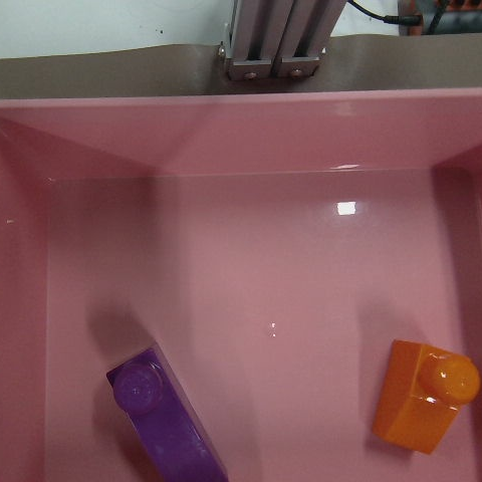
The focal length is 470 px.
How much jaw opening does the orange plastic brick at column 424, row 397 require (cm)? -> 4.7cm
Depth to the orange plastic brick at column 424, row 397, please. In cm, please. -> 27.3cm
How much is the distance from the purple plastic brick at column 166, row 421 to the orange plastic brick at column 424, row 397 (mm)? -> 151mm
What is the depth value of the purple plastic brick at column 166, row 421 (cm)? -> 27.0cm
